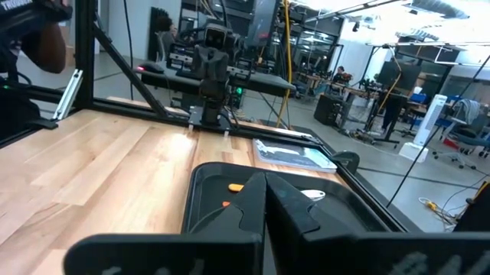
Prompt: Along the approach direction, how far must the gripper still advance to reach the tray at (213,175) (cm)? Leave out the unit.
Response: 37.5

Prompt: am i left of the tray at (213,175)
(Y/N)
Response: N

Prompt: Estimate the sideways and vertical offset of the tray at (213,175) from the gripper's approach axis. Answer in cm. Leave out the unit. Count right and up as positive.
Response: -7.6, -20.4

